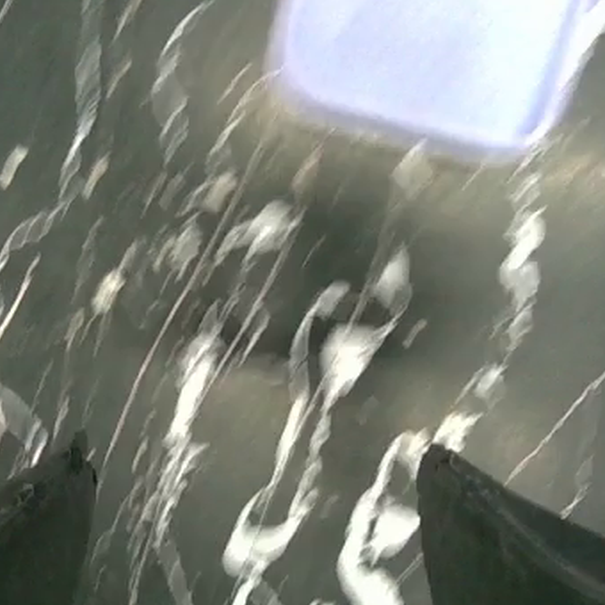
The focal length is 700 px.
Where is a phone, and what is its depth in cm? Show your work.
Location: (447, 41)
Edge pixels: (271, 47), (589, 47)
Apparent size = 589 - 271 = 318 px
True size ≈ 8.9 cm
Distance from the camera = focal length * true size / apparent size = 700 * 8.9 / 318 = 19.6 cm
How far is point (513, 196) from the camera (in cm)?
20.5
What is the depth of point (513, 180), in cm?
20.4
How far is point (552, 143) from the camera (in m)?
0.200
